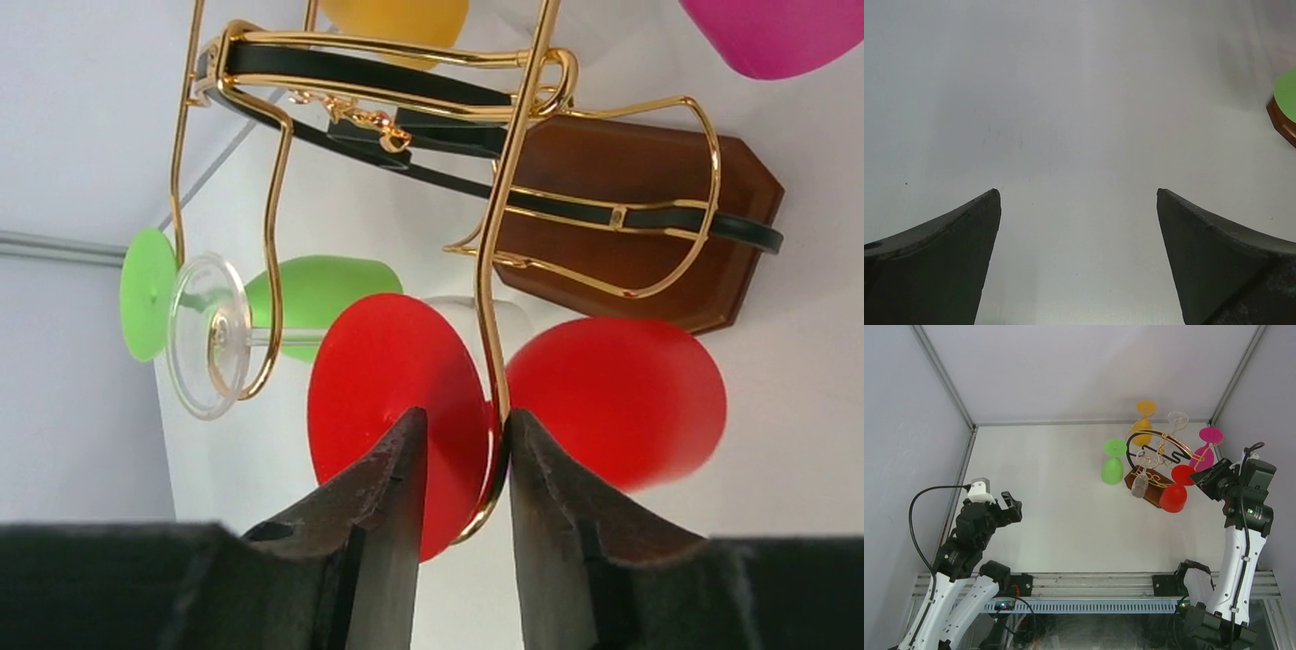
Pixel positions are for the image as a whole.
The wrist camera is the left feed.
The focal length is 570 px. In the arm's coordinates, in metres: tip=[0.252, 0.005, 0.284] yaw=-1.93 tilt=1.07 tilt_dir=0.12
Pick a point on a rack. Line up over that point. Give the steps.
Rack: pixel (644, 191)
Spot straight below the gripper: (465, 417)
Error right in the image ~ -0.063 m, after correcting for the viewing angle (in raw pixels, the point is right of the landing spot)
Error up in the image ~ 0.125 m
Image right, in the arm's axes = (cos(yaw), sin(yaw)) = (cos(-1.93), sin(-1.93)) = (-0.352, -0.936)
Image up, in the arm's axes = (-sin(yaw), cos(yaw)) = (0.936, -0.352)
Move = error right * image right + error up * image up = -0.063 * (-0.352, -0.936) + 0.125 * (0.936, -0.352) = (0.139, 0.015) m
Goal = tip + move = (0.252, 0.005) + (0.139, 0.015) = (0.391, 0.020) m
Length of the move = sqrt(0.139**2 + 0.015**2) = 0.140 m
Lined up already (within 0.02 m)? 0.140 >= 0.02, so no
